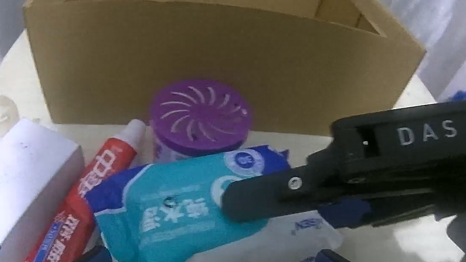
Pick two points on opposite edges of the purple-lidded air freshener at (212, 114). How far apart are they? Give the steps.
Real size ≈ 6.7 cm
Edge pixels: (150, 126), (249, 108)
Size in the image = √((249 − 150)² + (126 − 108)²) = 101 px
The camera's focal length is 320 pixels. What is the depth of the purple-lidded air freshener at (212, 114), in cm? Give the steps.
Depth = focal length × real size / size in the image = 320 × 6.7 / 101 = 21.2 cm
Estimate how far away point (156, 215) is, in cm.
14.7
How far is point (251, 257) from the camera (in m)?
0.149
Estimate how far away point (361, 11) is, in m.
0.254
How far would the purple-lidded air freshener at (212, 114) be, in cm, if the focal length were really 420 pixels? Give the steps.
Depth = focal length × real size / size in the image = 420 × 6.7 / 101 = 27.9 cm
